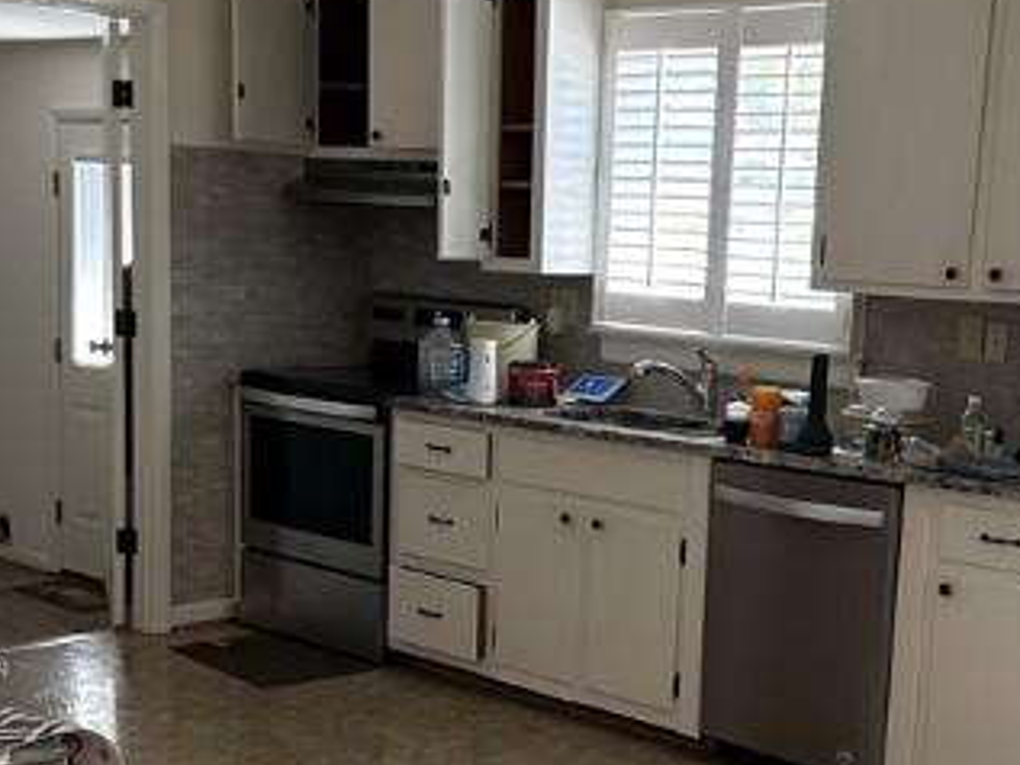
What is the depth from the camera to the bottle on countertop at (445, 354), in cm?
565.2
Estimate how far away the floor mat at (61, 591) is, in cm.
663.3
